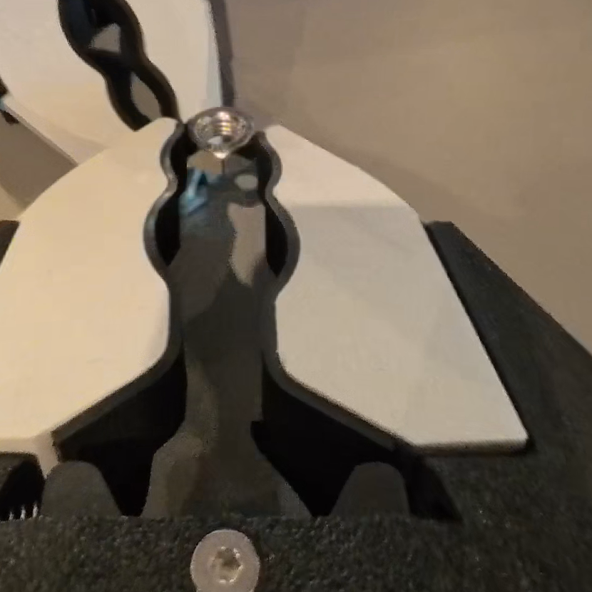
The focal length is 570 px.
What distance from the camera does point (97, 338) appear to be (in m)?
0.07

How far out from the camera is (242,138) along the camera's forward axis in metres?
0.13

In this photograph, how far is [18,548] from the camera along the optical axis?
5.3 centimetres

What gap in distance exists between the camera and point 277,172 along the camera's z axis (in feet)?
0.34

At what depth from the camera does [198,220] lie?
0.18m

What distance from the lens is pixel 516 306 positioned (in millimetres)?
85

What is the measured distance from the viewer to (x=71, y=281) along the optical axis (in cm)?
8.0

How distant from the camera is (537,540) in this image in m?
0.06

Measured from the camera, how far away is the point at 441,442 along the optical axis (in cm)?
6.9
